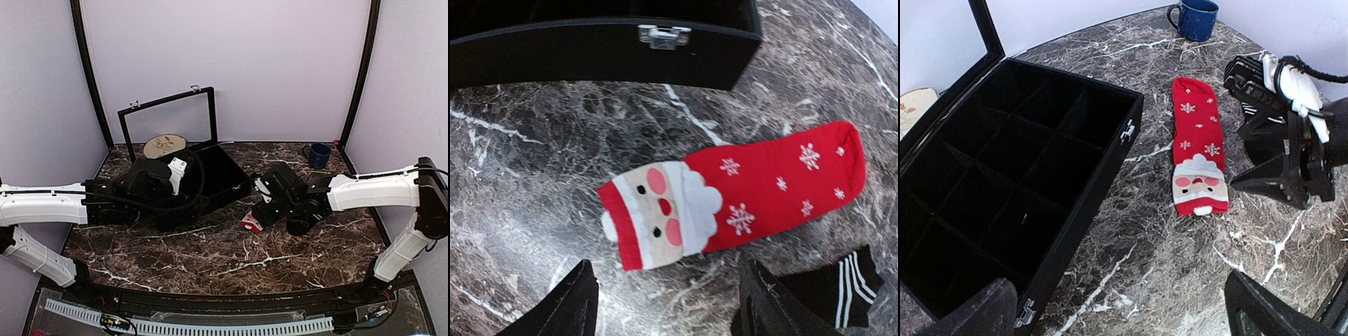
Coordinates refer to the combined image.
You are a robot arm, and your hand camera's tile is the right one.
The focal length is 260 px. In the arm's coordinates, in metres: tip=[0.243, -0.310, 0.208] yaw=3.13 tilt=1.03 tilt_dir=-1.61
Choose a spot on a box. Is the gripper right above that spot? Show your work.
Box: pixel (1091, 200)
Going straight down, the gripper lands at: (1114, 308)
Offset right in the image: about -0.024 m
Offset up in the image: about 0.110 m
Image right, in the arm's axes = (cos(yaw), sin(yaw)) = (cos(3.13), sin(3.13)) = (-1.000, 0.012)
Image up, in the arm's axes = (-sin(yaw), cos(yaw)) = (-0.012, -1.000)
Move = offset right * image right + offset up * image up = -0.024 * (-1.000, 0.012) + 0.110 * (-0.012, -1.000) = (0.023, -0.110) m
New position = tip + move = (0.243, -0.310) + (0.023, -0.110) = (0.266, -0.420) m
Length of the move = sqrt(0.023^2 + (-0.110)^2) = 0.112 m
Lined up (within 0.02 m)? 0.112 >= 0.02, so no
